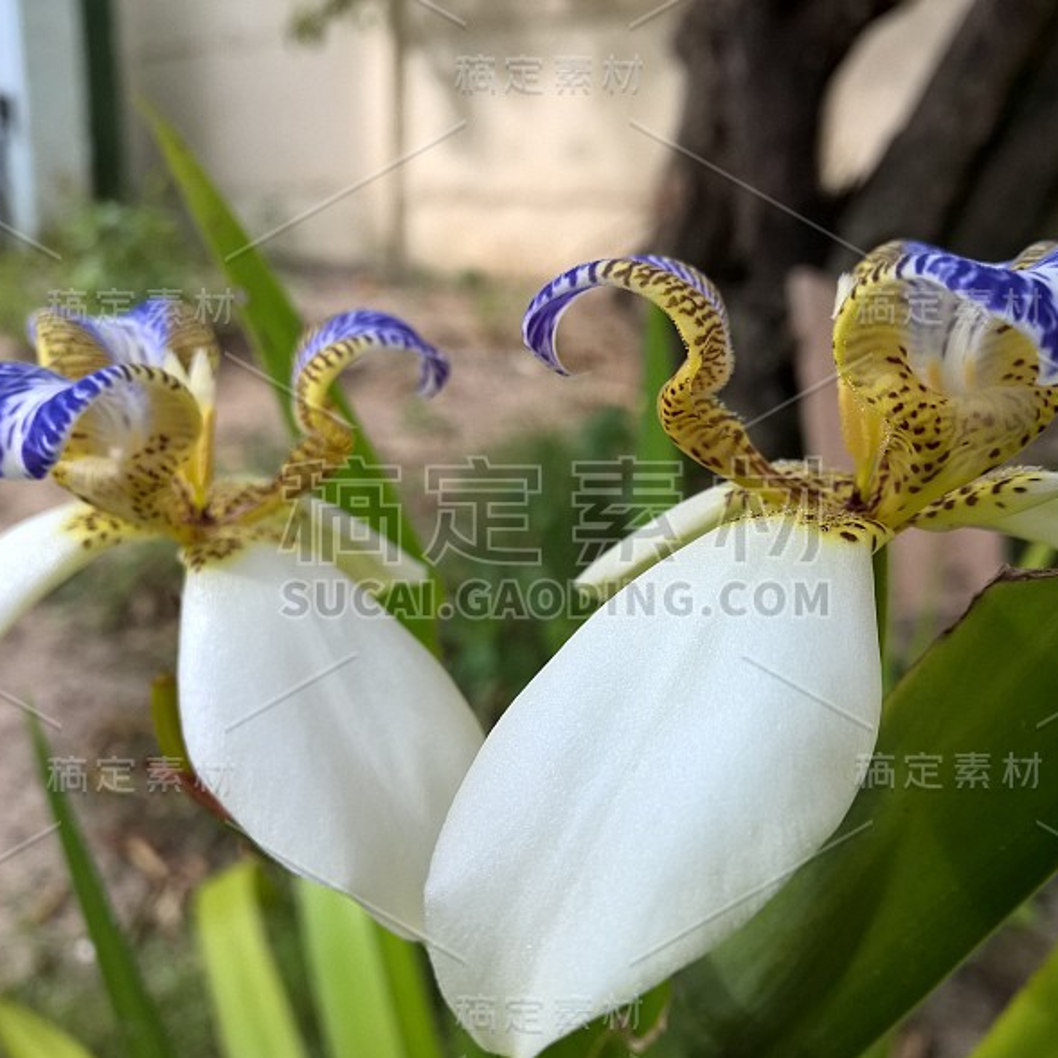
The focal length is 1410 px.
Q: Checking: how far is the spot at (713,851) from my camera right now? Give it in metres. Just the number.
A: 0.111
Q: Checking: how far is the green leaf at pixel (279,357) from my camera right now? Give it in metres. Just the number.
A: 0.183
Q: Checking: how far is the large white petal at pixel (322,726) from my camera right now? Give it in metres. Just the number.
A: 0.135
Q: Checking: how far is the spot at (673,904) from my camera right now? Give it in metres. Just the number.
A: 0.110
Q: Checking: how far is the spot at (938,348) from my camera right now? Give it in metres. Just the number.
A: 0.131
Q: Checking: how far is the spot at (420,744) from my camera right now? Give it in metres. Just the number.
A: 0.136
